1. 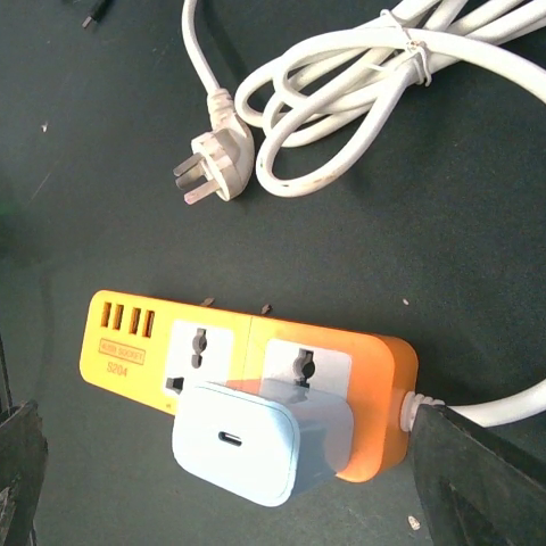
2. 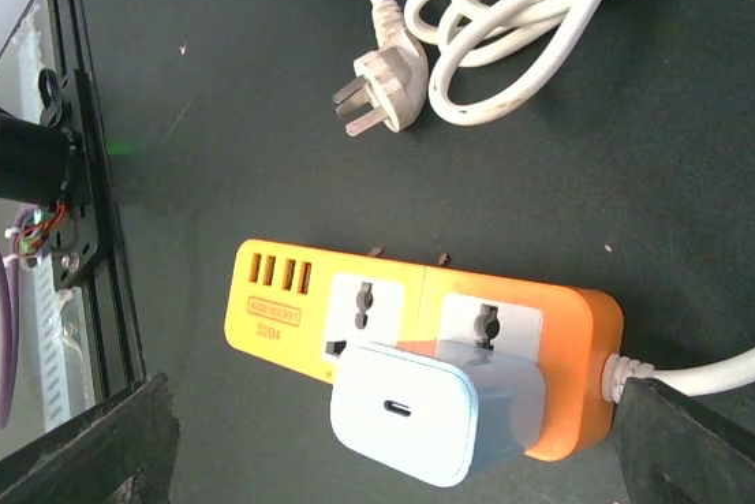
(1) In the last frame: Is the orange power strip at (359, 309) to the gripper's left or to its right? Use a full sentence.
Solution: Relative to my fingers, the orange power strip at (359, 309) is on my left.
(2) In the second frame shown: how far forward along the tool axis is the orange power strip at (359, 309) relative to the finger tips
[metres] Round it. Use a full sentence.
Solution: Measured along the approach axis, the fingertips are short of the orange power strip at (359, 309) by 0.09 m.
